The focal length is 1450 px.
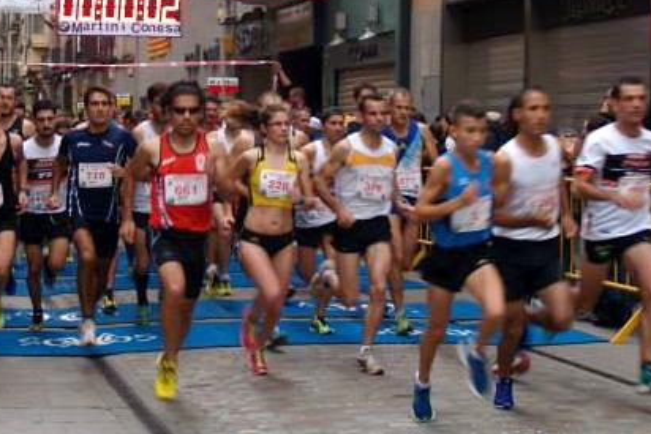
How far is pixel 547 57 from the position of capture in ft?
60.2

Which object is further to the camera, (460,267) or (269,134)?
(269,134)

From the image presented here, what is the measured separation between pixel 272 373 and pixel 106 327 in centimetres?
276

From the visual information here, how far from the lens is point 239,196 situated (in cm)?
1060

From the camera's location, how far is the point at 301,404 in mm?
8826

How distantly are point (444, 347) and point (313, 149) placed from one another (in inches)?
72.5

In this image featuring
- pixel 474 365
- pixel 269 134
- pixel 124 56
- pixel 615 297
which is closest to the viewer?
pixel 474 365

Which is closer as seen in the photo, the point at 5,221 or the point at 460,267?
the point at 460,267

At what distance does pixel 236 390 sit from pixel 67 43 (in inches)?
2065

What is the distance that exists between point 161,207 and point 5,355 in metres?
2.26

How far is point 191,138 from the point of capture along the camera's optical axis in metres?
9.47

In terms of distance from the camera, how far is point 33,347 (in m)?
11.0

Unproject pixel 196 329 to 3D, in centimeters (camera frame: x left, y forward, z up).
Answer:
(107, 1198, -93)

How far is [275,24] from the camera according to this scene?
1118 inches

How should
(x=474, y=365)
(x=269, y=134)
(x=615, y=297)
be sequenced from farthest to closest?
(x=615, y=297), (x=269, y=134), (x=474, y=365)

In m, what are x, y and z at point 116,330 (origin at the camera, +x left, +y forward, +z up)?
(1.75, 12.07, -0.95)

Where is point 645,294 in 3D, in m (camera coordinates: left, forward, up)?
(-1.87, 8.60, -0.45)

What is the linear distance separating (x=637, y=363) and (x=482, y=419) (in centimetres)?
234

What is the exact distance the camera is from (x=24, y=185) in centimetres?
1230

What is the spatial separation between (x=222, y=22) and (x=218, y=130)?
1667cm

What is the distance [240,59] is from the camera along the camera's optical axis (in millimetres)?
30714

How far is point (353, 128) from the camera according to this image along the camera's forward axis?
47.6ft

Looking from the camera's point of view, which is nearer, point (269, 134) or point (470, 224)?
point (470, 224)
